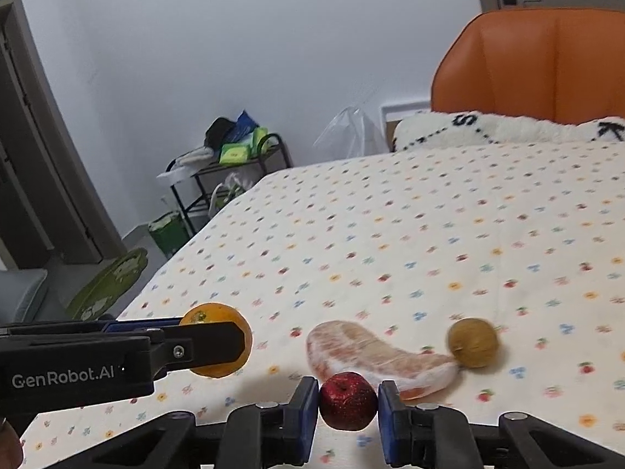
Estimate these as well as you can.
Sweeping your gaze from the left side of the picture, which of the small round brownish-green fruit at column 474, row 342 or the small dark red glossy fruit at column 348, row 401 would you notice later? the small round brownish-green fruit
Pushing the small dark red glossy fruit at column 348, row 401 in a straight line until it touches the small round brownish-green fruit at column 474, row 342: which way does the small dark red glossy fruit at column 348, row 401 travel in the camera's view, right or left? right
